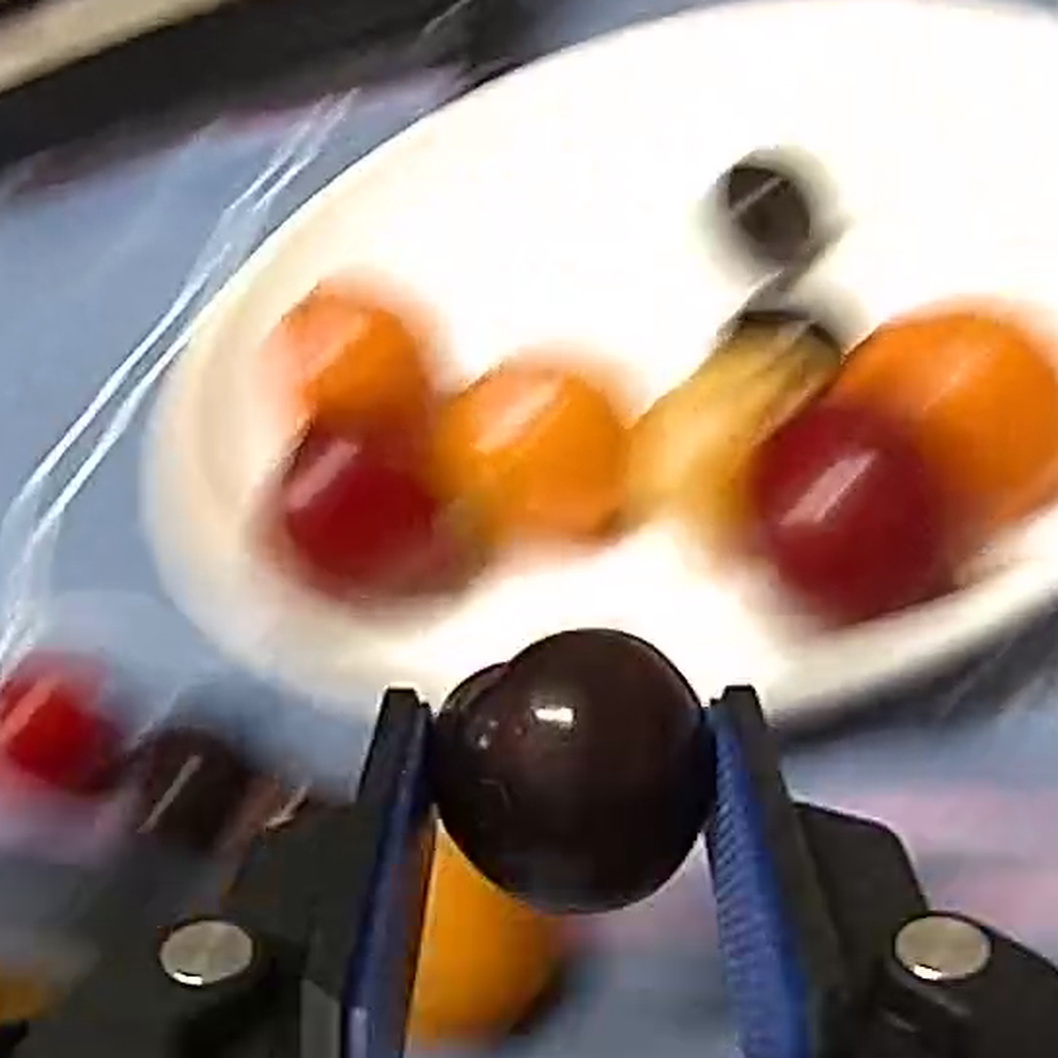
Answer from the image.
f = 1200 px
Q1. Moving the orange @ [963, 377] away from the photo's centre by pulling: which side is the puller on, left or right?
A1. Right.

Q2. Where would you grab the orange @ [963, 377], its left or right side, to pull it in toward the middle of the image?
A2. Left.

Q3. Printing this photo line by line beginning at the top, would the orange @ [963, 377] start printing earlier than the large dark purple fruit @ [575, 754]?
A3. Yes.

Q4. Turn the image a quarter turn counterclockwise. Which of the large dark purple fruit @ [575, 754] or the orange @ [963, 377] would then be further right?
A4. The large dark purple fruit.

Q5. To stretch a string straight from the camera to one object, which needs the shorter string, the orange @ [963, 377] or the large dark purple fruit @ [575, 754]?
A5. The large dark purple fruit.

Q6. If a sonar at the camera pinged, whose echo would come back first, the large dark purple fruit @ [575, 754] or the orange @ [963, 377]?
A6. The large dark purple fruit.

